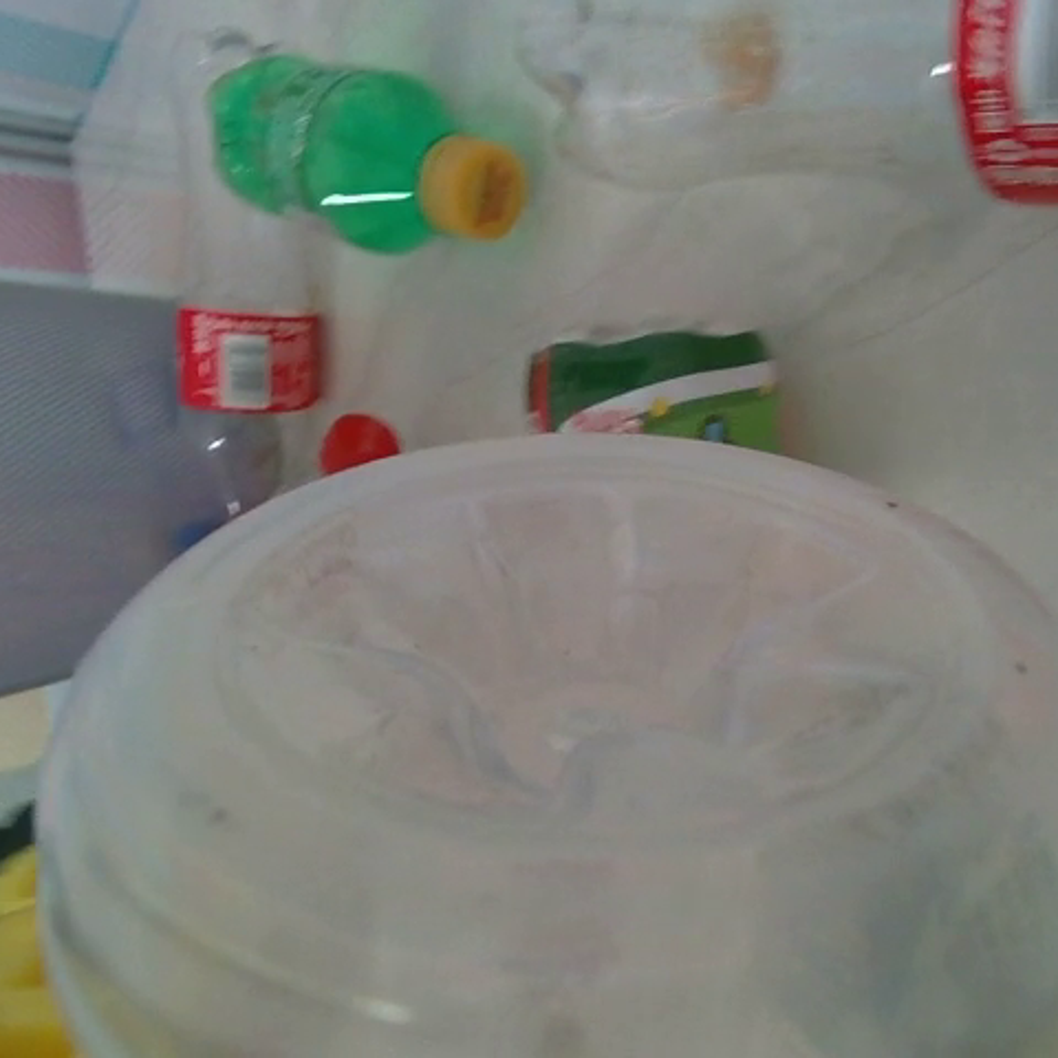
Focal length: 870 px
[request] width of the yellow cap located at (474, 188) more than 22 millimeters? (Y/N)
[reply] Y.
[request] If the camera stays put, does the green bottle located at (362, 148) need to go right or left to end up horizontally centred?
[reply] Right.
